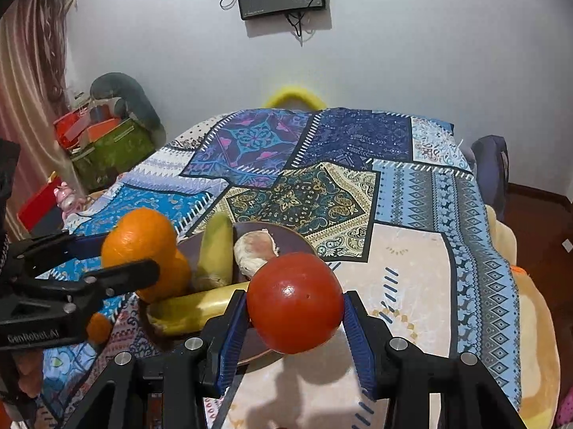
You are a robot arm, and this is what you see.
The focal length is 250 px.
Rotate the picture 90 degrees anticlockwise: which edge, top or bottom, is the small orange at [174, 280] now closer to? bottom
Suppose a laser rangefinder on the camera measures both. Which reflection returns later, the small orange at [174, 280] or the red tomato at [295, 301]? the small orange
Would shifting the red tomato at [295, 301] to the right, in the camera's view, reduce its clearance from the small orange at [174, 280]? no
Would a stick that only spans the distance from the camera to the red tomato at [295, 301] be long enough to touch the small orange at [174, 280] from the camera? no
